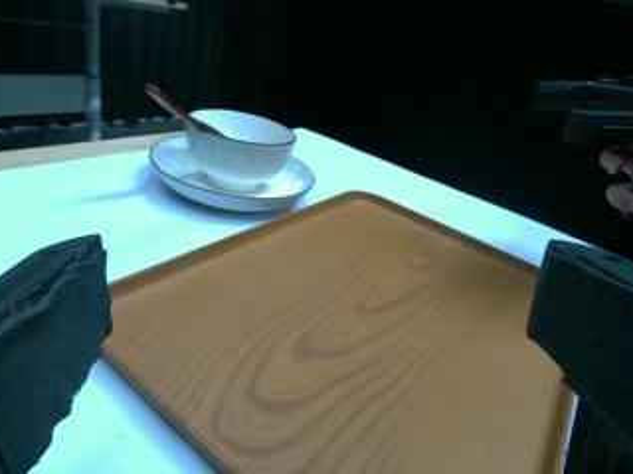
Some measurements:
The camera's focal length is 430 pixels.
pixel x=163, y=228 z distance from camera	0.374 metres
pixel x=394, y=307 depth value	0.347 metres
pixel x=103, y=354 z distance from camera	0.228 metres
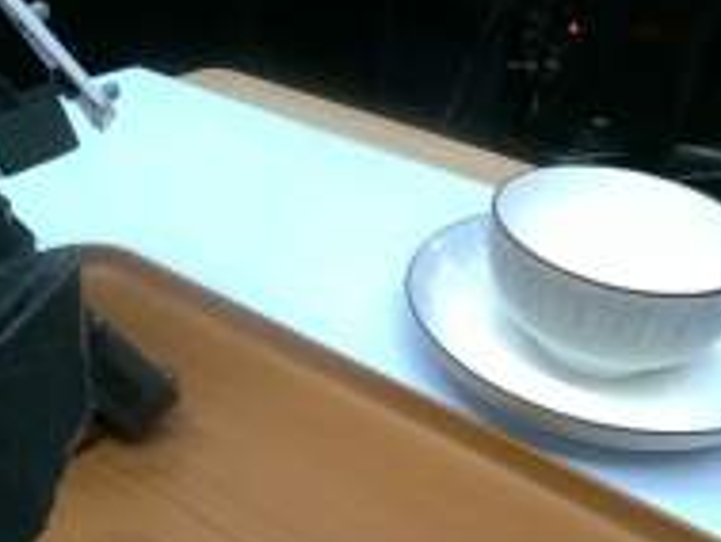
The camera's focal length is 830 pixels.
pixel x=555, y=276 z distance from camera	0.325 metres
pixel x=204, y=104 depth value	0.657 metres
pixel x=391, y=368 z distance from camera	0.380 metres
